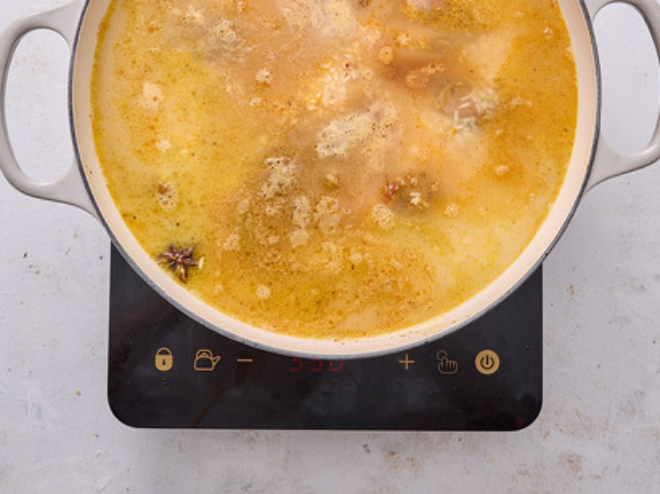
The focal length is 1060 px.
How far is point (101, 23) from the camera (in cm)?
61.7
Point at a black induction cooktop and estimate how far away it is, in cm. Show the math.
Location: (320, 390)
Opposite edges: (113, 313), (541, 390)
Span in pixels = √((541 - 113)² + (390 - 313)²) = 435 px
True span ≈ 28.1 cm
Distance from the camera = focal length · true span / span in pixels = 1060 · 28.1 / 435 = 68.5 cm
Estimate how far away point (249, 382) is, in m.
0.685
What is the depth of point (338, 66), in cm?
62.2
